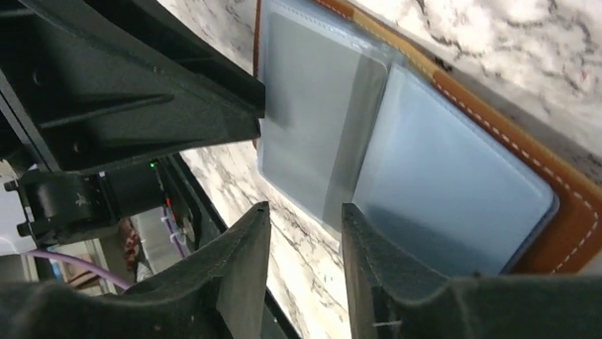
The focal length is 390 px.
To center on the tan leather wallet, the arm must translate right.
The camera's distance to the tan leather wallet comes out to 9 cm.
